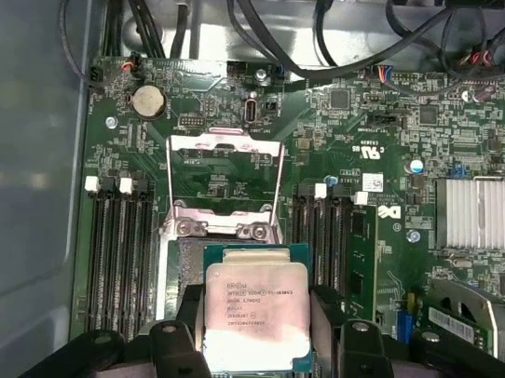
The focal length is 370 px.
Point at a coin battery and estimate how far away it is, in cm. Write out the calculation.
Location: (146, 101)
Opposite edges: (140, 86), (158, 117)
Size in the image = √((158 - 140)² + (117 - 86)²) = 36 px
Actual size ≈ 2.3 cm
Depth = focal length · actual size / size in the image = 370 · 2.3 / 36 = 23.6 cm
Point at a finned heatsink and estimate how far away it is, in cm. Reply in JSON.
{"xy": [481, 210], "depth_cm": 22.3}
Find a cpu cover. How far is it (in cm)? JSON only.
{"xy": [225, 144], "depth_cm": 23.3}
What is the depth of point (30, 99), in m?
0.178
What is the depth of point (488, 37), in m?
0.242
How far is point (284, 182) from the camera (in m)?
0.234
